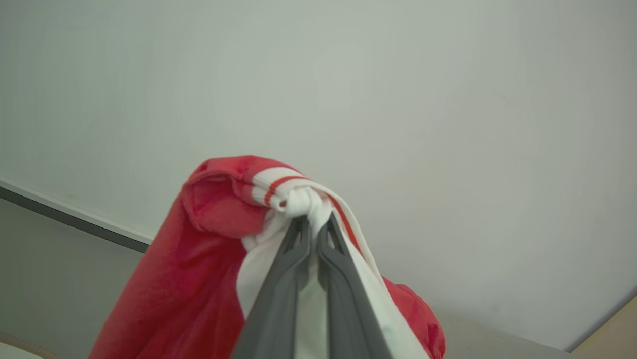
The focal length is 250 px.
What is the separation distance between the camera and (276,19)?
559 mm

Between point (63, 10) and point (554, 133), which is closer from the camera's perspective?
point (63, 10)

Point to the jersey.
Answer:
(196, 282)

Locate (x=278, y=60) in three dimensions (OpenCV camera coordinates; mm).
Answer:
(-93, -271, 583)

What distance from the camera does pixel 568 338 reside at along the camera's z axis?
0.863 m

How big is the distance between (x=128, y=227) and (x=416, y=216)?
0.843 meters

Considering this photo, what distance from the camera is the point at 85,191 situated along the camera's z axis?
668 millimetres

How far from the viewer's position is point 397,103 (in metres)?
0.611

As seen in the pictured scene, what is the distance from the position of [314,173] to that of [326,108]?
0.165m

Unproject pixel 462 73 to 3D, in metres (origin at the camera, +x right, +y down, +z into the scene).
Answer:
(0.337, -0.250, 0.591)

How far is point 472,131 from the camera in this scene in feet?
2.066

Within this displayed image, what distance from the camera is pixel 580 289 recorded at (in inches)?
30.90

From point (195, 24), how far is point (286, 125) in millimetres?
293

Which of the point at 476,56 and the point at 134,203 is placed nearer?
the point at 476,56

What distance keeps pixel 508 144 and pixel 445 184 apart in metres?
0.187

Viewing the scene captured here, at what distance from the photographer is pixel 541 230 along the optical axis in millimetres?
713

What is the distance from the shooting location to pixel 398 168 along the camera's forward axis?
65.8 centimetres
